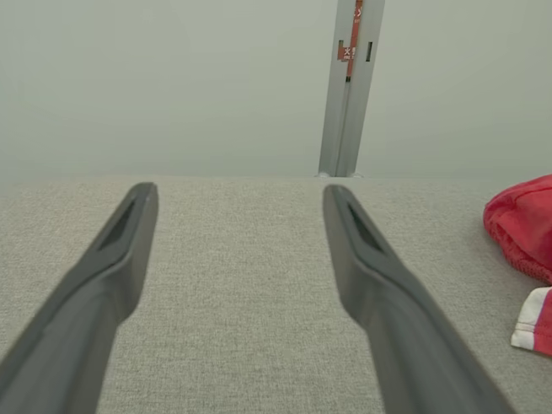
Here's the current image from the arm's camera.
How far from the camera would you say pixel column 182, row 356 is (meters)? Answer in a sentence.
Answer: Measured from the camera, pixel column 182, row 356 is 0.268 m away.
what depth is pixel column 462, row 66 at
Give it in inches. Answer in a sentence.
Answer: The camera sees pixel column 462, row 66 at a depth of 30.6 in.
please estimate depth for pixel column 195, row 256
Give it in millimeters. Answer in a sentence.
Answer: Along the camera's viewing axis, pixel column 195, row 256 is 355 mm out.
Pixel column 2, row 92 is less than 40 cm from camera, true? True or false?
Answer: False.
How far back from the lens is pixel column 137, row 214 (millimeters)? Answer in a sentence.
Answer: In this image, the depth of pixel column 137, row 214 is roughly 88 mm.
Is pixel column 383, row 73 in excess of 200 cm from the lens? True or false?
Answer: False.
